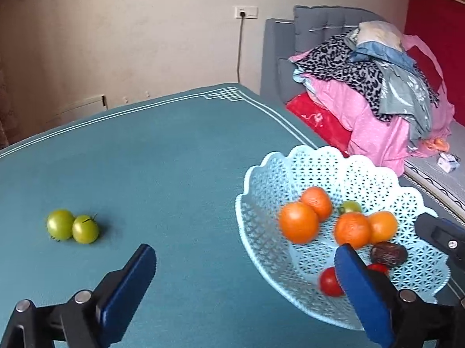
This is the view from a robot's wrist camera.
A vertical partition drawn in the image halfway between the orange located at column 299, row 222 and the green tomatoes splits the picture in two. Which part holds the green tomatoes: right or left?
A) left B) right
A) left
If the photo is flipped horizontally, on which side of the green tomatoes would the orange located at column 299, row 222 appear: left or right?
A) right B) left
B) left
